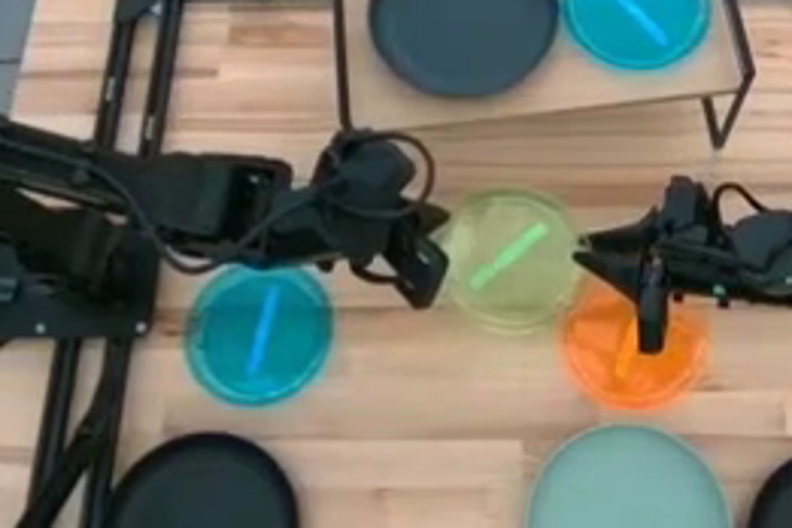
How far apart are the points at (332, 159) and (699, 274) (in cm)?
34.9
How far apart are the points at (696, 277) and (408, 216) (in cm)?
26.2
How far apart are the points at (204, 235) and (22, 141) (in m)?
0.143
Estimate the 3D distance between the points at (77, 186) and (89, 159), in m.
0.022
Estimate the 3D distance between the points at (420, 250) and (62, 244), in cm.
34.6
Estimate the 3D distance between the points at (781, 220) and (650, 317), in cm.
13.5
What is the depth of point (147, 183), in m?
0.720
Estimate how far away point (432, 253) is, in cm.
80.5
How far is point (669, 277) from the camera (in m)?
0.869
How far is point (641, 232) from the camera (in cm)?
90.5
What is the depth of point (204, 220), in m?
0.726
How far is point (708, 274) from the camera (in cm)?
85.6
